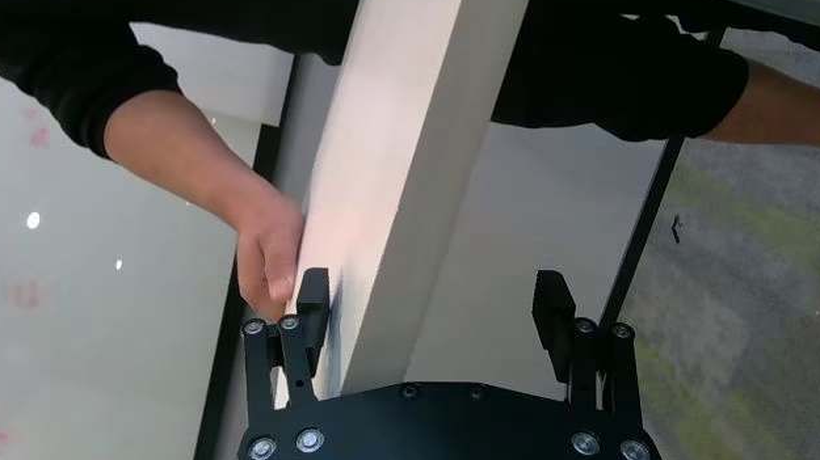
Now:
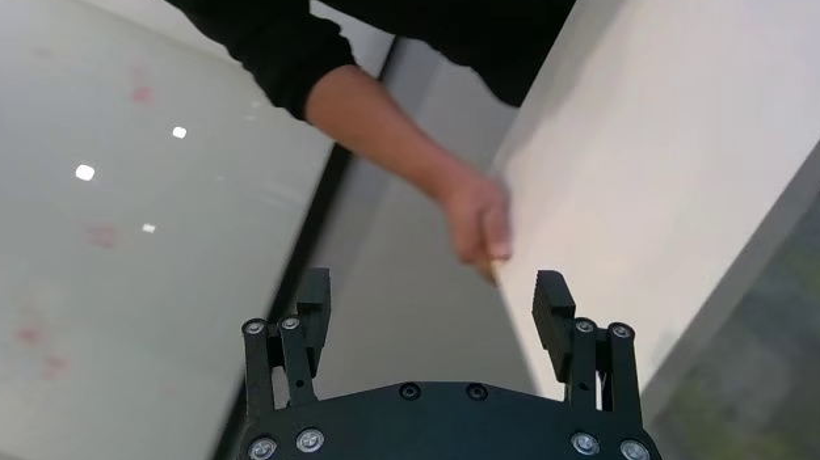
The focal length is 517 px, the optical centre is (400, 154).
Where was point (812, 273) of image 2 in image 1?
[755, 220]
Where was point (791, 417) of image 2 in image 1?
[751, 373]
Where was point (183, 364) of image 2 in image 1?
[139, 412]
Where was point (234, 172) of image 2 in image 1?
[155, 204]
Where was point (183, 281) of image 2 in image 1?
[122, 326]
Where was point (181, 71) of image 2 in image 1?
hidden
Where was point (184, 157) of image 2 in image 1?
[98, 197]
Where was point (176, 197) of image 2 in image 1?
[98, 240]
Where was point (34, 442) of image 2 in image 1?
out of view
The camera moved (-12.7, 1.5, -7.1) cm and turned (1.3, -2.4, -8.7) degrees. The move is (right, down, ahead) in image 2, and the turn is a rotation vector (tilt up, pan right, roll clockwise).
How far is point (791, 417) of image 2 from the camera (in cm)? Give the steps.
In image 1: (751, 373)
Lens distortion: small
Corrected for the turn = (751, 373) rotated by (-1.3, 2.4, 8.7) degrees = (748, 448)
Parallax in x = 748 - 791 = -43 px
Pixels from centre = 748 - 400 = 348 px
Depth = (focal length × move right - pixels from centre × move ahead) / parallax = (517 × (-12.7) - 348 × (-7.1)) / (-43) = (-6565.9 - (-2470.8)) / (-43) = -4095.1 / (-43) = 95.2 cm
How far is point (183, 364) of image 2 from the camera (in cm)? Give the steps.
In image 1: (139, 412)
Lens distortion: small
Corrected for the turn = (139, 412) rotated by (-1.3, 2.4, 8.7) degrees = (127, 380)
Parallax in x = 127 - 183 = -56 px
Pixels from centre = 127 - 400 = -273 px
Depth = (focal length × move right - pixels from centre × move ahead) / parallax = (517 × (-12.7) - (-273) × (-7.1)) / (-56) = (-6565.9 - 1938.3) / (-56) = -8504.2 / (-56) = 151.9 cm
